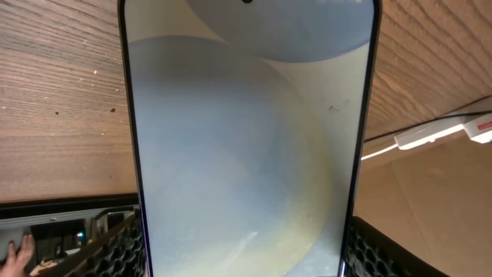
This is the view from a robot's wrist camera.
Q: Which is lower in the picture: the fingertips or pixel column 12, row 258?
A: pixel column 12, row 258
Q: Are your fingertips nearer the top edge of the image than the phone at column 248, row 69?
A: no
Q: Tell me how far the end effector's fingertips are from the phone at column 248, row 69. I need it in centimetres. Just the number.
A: 5.9
